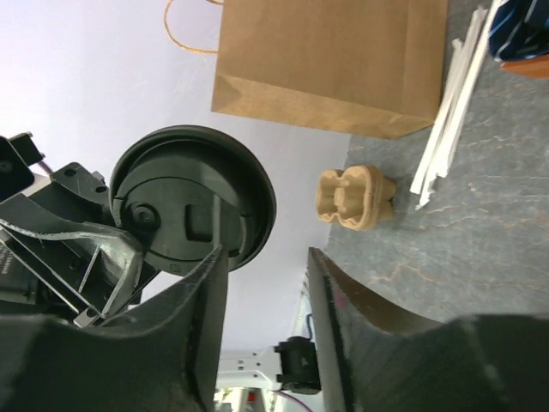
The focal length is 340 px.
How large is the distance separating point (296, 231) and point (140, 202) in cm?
71.8

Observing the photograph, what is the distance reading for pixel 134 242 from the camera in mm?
171

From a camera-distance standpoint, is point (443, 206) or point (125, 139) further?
point (125, 139)

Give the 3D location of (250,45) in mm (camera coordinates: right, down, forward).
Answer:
(-27, -190, 393)

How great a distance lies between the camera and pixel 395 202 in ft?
1.819

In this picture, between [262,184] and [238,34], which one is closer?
[262,184]

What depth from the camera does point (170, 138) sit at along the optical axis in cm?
16.2

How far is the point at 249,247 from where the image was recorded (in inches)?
6.73

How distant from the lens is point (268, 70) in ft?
1.315

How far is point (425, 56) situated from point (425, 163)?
147mm

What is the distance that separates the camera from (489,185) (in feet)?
1.244

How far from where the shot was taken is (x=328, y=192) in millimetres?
666

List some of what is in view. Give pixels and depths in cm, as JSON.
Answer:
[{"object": "black lid", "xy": [184, 202], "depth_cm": 16.4}, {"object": "pulp cup carrier", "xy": [354, 197], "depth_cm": 59.8}, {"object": "brown paper bag", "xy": [335, 60], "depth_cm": 42.2}]

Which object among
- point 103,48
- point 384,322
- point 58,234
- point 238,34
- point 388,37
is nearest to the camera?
point 384,322

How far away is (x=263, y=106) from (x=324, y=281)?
0.402 metres

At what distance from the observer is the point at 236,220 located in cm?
16.2

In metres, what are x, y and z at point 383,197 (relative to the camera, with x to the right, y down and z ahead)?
(0.178, -0.014, 0.538)

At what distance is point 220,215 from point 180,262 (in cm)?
4.2
